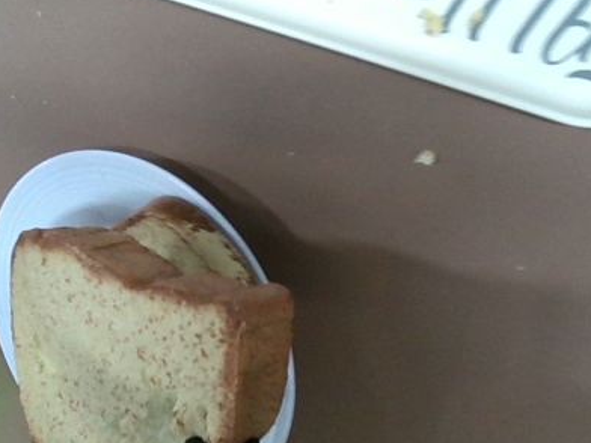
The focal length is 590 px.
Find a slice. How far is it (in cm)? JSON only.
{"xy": [145, 360], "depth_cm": 17.2}
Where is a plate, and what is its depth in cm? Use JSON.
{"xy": [41, 202], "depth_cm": 33.3}
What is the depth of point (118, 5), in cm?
30.8
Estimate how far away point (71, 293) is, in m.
0.197
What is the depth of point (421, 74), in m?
0.243
